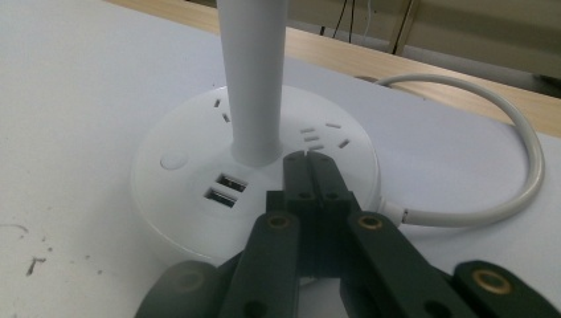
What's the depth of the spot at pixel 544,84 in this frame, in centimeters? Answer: About 131.0 cm.
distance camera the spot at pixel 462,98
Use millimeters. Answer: Roughly 243 mm from the viewpoint.
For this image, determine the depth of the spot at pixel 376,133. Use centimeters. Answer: Maybe 19.3 cm.
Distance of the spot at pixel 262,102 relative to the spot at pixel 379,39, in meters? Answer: I'd say 1.348 m.
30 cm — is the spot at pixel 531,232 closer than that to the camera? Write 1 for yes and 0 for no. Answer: 1
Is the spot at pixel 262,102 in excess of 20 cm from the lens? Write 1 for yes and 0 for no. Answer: 0
